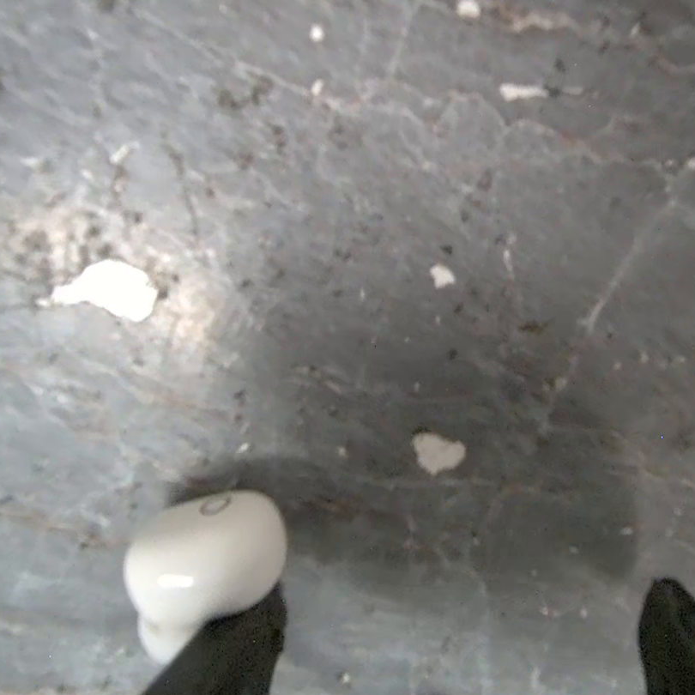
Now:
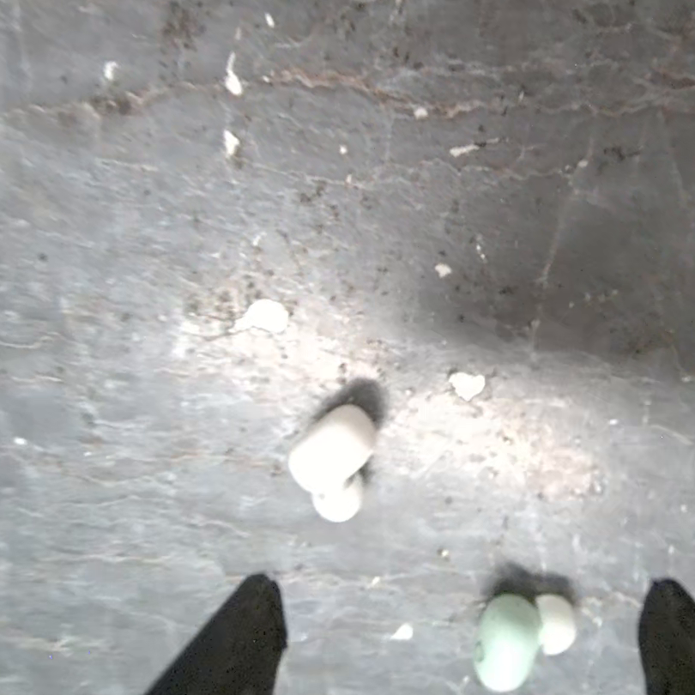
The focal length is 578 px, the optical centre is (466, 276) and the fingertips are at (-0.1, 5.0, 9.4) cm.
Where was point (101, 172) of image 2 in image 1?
out of view
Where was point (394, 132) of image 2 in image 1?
[414, 28]
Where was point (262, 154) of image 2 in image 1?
out of view
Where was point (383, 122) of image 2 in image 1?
[401, 5]
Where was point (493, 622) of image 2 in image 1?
out of view
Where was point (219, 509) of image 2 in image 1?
out of view
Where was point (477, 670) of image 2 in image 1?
out of view
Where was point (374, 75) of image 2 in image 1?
out of view
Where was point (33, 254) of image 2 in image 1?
out of view
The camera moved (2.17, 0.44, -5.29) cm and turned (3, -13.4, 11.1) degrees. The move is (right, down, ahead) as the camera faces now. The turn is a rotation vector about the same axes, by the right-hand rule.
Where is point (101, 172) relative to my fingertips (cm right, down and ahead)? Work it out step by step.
Same point in image 1: out of view, so can't triangulate
Estimated depth ≈ 13.5 cm
Right of the camera = (x - centre x) · depth / focal length = (101 - 466) · 13.5 / 578 = -8.5 cm
Down from the camera = (y - centre y) · depth / focal length = (172 - 276) · 13.5 / 578 = -2.4 cm
Offset = (right, down, depth) - fingertips = (-8.5, -2.4, 13.5) - (-0.1, 5.0, 9.4) = (-8.4, -7.4, 4.1) cm
If I closed now, would that point be between the fingertips? no
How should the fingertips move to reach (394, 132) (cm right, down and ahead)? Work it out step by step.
Same point in image 1: (414, 28)
Lens distortion: small
Without the rotation = (414, 28) rotated by (-3, 13.4, -11.1) degrees = (506, 65)
Disparity in x = 506 - 394 = 112 px
Pixels from centre = 506 - 466 = 40 px
Depth = (focal length · move right - pixels from centre · move ahead) / disparity = (578 · 2.17 - 40 · (-5.29)) / 112 = (1254.26 - (-211.6)) / 112 = 1465.86 / 112 = 13.1 cm
Right of the camera ≈ -1.6 cm
Down from the camera ≈ -3.0 cm
Offset = (right, down, depth) - fingertips = (-1.6, -3.0, 13.1) - (-0.1, 5.0, 9.4) = (-1.5, -8.0, 3.7) cm
If I closed now, would that point be between the fingertips? no
